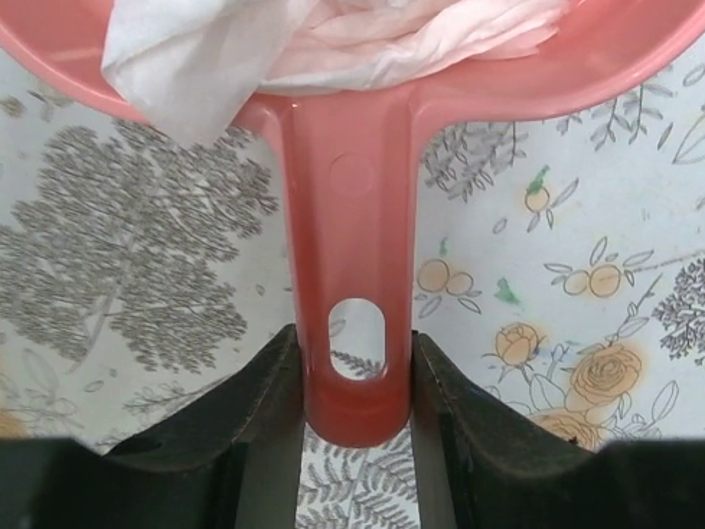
Of the two, the point at <52, 9> and the point at <94, 167>, the farther is the point at <94, 167>.
Between the point at <231, 431> and the point at <244, 348>, the one more in the foreground is the point at <231, 431>.
Out of the point at <245, 33> and the point at <506, 348>, closest to the camera is the point at <245, 33>.
